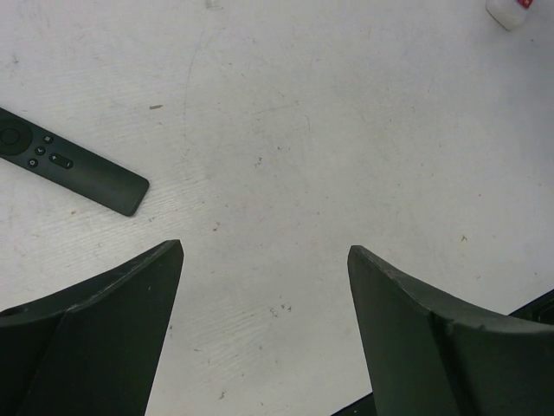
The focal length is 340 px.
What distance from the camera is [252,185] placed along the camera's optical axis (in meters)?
0.344

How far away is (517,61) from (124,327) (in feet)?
1.895

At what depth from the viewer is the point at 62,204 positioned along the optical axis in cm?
29.6

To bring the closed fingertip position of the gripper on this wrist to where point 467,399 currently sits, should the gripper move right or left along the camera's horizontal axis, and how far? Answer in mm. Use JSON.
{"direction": "right", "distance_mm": 40}

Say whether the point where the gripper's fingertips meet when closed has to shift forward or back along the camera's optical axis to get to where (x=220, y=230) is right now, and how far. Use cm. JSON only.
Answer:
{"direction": "forward", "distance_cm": 18.0}

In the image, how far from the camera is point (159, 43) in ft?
1.103

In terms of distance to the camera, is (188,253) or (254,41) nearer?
(188,253)

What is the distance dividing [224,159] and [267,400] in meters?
0.236

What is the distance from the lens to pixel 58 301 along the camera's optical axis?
8.2 centimetres

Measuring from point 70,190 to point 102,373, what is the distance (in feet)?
0.859

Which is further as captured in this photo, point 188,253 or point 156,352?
point 188,253

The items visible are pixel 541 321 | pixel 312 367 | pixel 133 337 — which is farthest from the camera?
pixel 541 321

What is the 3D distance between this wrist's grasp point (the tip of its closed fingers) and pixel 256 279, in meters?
0.191

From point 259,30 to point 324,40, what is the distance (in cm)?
7.6

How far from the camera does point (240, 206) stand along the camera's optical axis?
33.8 centimetres

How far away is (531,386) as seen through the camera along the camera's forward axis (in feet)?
0.155

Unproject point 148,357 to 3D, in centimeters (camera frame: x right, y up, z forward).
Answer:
(-4.3, -4.9, 11.5)

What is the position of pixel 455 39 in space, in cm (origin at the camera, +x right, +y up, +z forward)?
(23.5, 22.5, 43.9)

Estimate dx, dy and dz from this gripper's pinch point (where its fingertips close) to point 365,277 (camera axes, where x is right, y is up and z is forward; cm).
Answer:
(3.8, -0.7, -2.7)

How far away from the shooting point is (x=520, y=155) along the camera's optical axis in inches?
17.47

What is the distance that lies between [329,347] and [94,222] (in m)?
0.255

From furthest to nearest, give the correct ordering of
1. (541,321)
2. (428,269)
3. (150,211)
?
(541,321)
(428,269)
(150,211)

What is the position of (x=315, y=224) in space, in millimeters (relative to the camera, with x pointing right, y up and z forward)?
(42, -14, 356)

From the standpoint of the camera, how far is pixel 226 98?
34.8 cm

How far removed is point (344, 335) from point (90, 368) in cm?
30.7

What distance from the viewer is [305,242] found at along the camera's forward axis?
1.152ft
